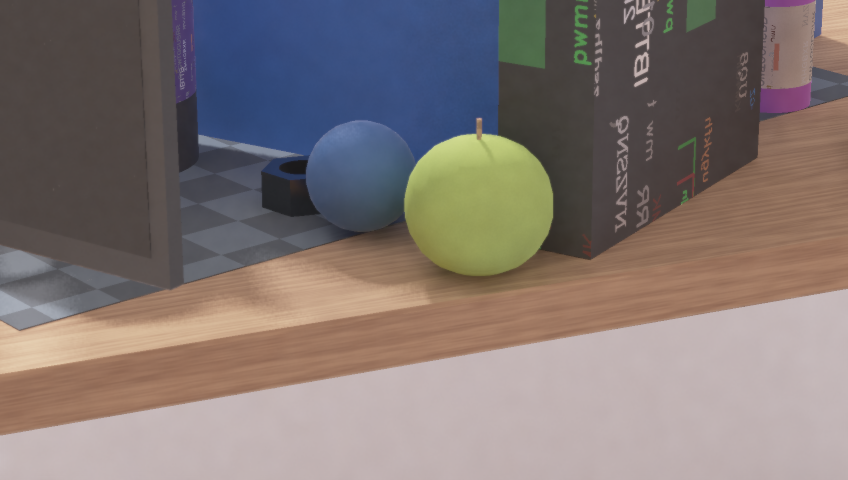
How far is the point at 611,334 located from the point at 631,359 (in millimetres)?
36

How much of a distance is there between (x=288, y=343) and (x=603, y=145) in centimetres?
18.9

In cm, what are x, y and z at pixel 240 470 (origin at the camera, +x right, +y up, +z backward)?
(-16.1, -20.2, -199.7)

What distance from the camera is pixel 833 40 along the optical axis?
1.521m

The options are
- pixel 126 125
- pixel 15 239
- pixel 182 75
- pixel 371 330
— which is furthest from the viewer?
pixel 182 75

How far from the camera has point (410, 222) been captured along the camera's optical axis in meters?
1.094

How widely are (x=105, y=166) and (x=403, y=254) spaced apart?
11.15 inches

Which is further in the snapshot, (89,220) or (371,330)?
(371,330)

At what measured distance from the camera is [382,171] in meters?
1.135

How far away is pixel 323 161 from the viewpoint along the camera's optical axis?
1.141 meters

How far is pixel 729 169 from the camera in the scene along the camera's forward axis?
49.11 inches

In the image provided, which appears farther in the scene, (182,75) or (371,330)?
(182,75)

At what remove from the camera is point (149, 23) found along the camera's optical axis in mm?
846

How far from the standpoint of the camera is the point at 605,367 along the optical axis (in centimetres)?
211.8

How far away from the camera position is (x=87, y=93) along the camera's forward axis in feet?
2.868

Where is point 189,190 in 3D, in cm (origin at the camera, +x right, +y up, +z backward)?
(-12.7, 2.7, -123.1)

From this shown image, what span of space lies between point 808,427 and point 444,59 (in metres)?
1.120

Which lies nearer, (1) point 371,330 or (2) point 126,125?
(2) point 126,125

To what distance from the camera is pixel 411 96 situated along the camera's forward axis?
4.055ft

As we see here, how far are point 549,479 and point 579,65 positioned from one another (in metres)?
1.083

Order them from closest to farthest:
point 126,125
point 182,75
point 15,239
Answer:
point 126,125, point 15,239, point 182,75

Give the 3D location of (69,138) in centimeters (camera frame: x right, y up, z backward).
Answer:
(-13.8, 4.0, -88.7)

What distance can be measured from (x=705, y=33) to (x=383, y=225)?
0.199m
